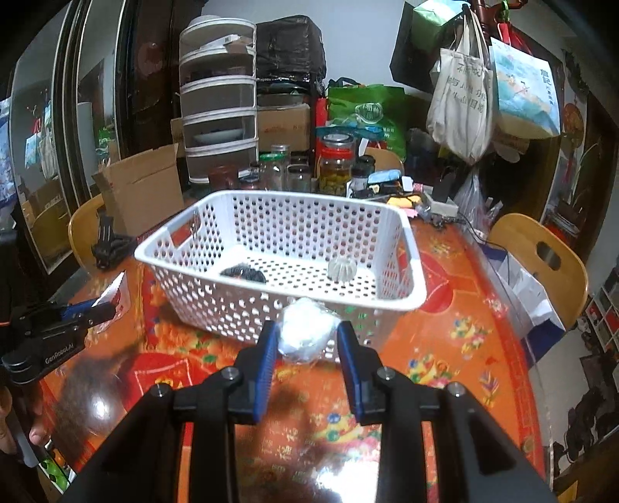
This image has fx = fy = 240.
For my depth test, please say which of the surface at x=160, y=127 and the surface at x=202, y=331 is the farther object.
Answer: The surface at x=160, y=127
What's the range from the camera to the surface at x=146, y=101?
Answer: ~0.779 m
how far away is the surface at x=406, y=168 from the camera in this shot
Answer: ~1.013 m
How far are the surface at x=163, y=325 and the surface at x=202, y=331 from each other?
Answer: ~0.068 m
Between the surface at x=263, y=390 and the surface at x=163, y=325, which is at greater depth?
Answer: The surface at x=163, y=325
How much distance separates the camera from the surface at x=154, y=353?
Answer: ~0.257 m
